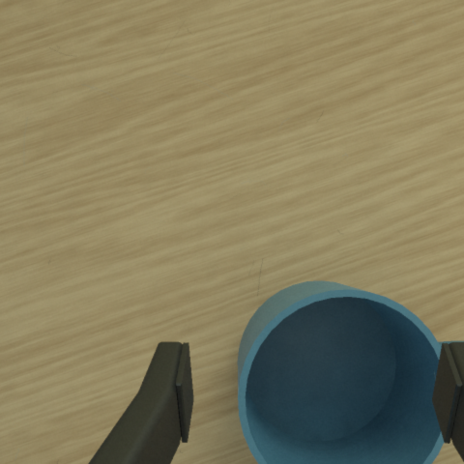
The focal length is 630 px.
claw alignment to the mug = 26 mm right; 134 mm down.
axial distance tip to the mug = 136 mm.
